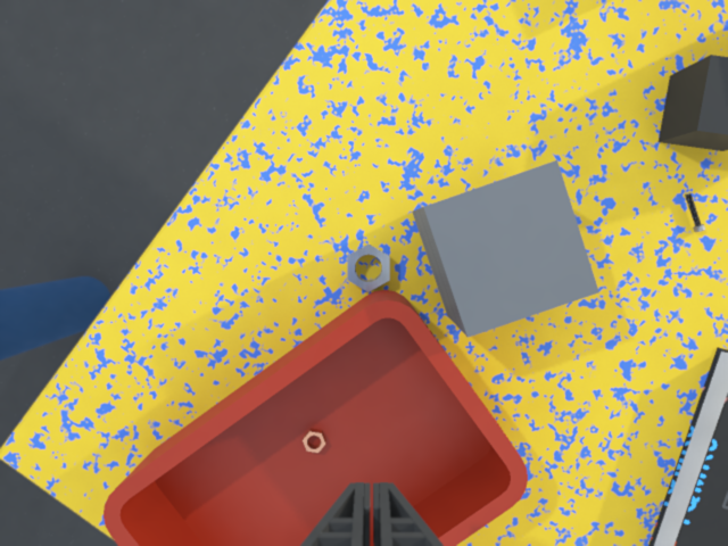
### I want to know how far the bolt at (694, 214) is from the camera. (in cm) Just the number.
25.9

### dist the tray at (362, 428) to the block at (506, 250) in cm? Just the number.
11.5

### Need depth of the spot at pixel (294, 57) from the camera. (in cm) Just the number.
25.7

